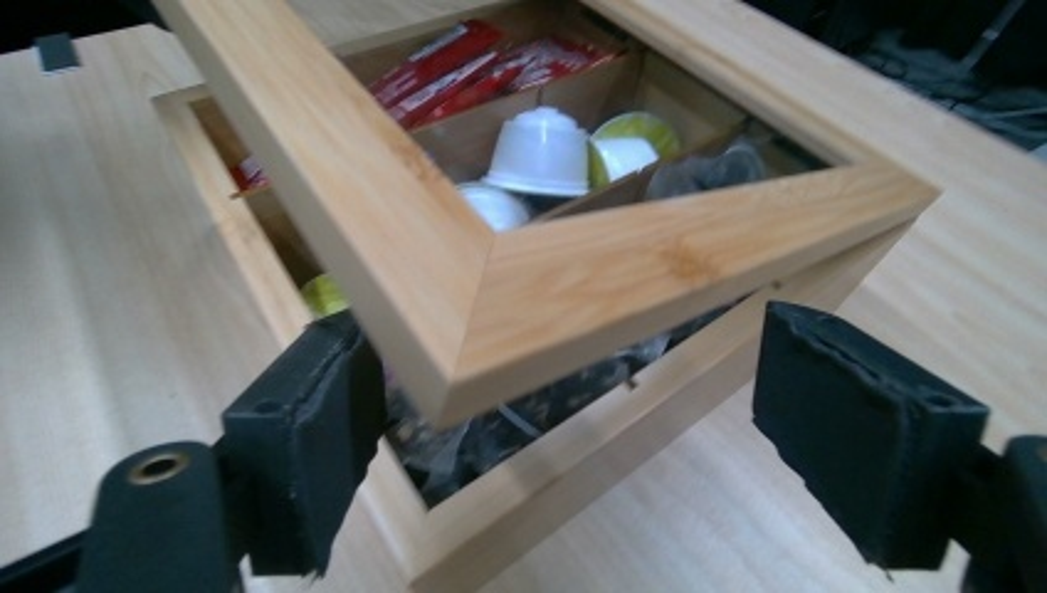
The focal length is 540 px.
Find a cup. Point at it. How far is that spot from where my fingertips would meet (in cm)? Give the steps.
Where the fingertips would meet: at (565, 327), depth ≈ 11.2 cm
Cup: at (539, 164), depth ≈ 22.9 cm
Ahead = object depth − fingertip depth = 22.9 − 11.2 = 11.7 cm
Right of the fingertips ≈ -0.2 cm
Down from the fingertips ≈ -6.3 cm
Distance = √(ahead² + right² + down²) = √(11.7² + (-0.2)² + (-6.3)²) = 13.3 cm
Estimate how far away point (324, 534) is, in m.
0.070
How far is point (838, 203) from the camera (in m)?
0.180
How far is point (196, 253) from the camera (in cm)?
27.1
